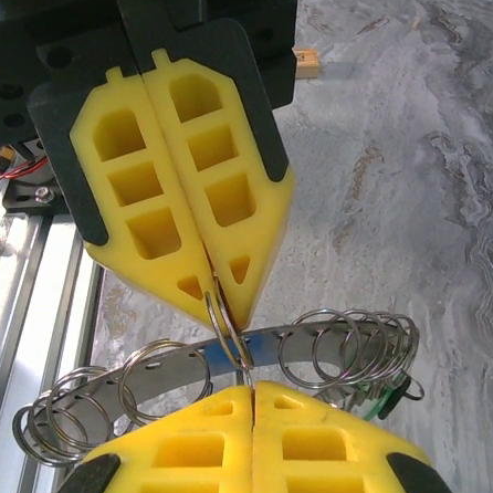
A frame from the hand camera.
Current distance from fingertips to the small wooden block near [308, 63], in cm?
39.3 cm
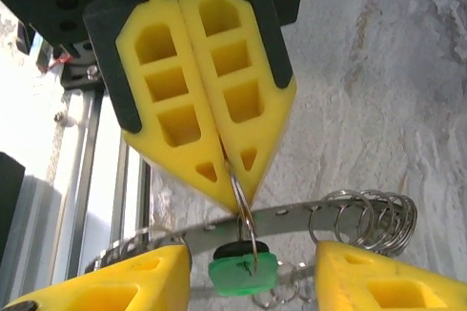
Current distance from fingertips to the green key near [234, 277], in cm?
1.6 cm
